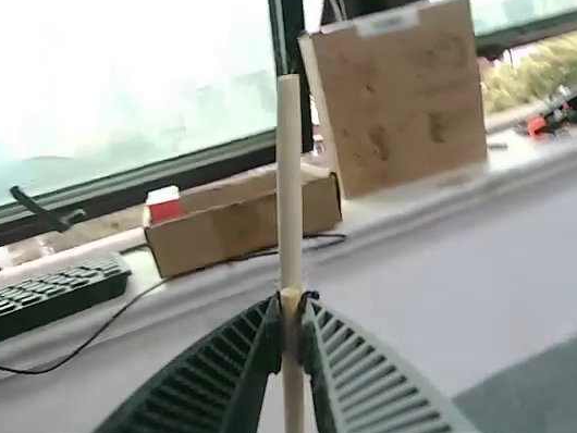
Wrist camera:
Please tell me the depth of the cardboard box at (241,221) as seen from the camera. Report lengths in mm. -> roughly 463 millimetres
Find the distance between the point at (260,310) and the camera. Report lengths in mm. -> roughly 132 millimetres
Is the keyboard at (28,297) less than 800 millimetres away from where the picture was taken? -> yes
distance the point at (130,371) and the keyboard at (28,297)
Report lengths in mm. -> roughly 115 millimetres
depth check: the point at (228,235) beyond the point at (91,161)? -> no
As seen in the photo, which lies farther from the camera: the point at (130,371) or the point at (490,255)? -> the point at (490,255)
distance from camera to the point at (434,243)? Report lengths in mm. -> roughly 568 millimetres
How far from the camera would you say the point at (397,207) is? Report lengths in mm. -> roughly 548 millimetres
